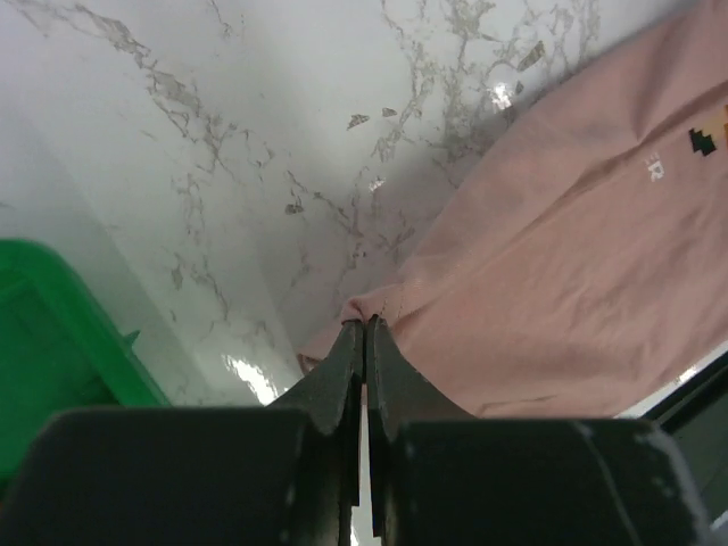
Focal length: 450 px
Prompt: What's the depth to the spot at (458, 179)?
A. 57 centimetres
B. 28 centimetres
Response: B.

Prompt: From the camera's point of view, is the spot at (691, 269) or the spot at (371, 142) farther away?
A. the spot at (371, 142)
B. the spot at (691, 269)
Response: B.

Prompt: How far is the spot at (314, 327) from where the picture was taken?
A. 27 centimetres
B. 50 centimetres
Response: A.

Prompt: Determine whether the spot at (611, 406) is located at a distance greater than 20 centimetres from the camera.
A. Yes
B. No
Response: A.

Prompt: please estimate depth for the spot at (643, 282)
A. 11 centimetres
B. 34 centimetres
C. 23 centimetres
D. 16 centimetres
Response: B.

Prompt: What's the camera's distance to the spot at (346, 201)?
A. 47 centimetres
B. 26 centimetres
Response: B.

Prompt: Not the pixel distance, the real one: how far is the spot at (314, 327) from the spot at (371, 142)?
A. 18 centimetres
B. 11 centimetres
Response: B.

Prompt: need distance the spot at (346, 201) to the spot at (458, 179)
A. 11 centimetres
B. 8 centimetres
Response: B.

